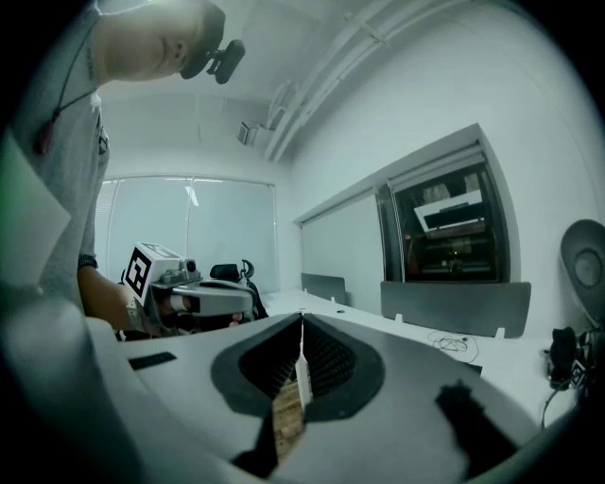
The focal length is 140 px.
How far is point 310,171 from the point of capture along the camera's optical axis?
1.716m

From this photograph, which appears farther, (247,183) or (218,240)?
(247,183)

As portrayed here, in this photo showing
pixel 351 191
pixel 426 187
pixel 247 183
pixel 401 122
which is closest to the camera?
pixel 401 122

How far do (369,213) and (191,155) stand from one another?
7.969 feet

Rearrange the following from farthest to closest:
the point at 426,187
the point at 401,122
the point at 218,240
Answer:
the point at 218,240, the point at 426,187, the point at 401,122

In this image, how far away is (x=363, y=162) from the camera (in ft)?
3.343

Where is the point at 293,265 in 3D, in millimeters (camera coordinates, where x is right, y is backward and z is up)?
(-167, -2073, -346)

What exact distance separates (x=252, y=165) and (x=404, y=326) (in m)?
2.531

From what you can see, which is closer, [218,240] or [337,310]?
[337,310]

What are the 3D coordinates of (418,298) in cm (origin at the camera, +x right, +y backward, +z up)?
(61.7, -62.3, -30.7)

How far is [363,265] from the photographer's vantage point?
1.209m

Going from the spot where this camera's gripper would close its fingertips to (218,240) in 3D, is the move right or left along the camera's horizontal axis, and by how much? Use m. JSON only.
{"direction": "left", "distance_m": 1.087}

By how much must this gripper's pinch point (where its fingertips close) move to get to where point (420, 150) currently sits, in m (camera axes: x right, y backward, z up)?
(0.716, -0.535, 0.614)

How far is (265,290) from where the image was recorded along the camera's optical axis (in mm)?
1839

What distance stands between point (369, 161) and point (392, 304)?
1.046 meters

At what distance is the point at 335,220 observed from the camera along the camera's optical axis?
5.062ft

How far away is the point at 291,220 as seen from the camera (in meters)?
2.153

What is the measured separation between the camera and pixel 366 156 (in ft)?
3.255

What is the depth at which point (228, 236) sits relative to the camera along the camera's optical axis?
1712mm

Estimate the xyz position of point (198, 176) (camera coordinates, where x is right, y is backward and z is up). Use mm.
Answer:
(-1443, -1577, 894)

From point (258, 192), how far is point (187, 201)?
986mm

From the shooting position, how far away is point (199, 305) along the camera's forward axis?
15.2 cm

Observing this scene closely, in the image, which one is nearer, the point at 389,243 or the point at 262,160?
the point at 389,243

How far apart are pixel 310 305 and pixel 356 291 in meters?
0.454

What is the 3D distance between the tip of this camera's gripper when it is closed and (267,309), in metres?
1.284

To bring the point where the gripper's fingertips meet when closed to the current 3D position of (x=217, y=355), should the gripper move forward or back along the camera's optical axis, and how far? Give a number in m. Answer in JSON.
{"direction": "back", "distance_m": 0.058}

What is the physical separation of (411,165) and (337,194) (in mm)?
684
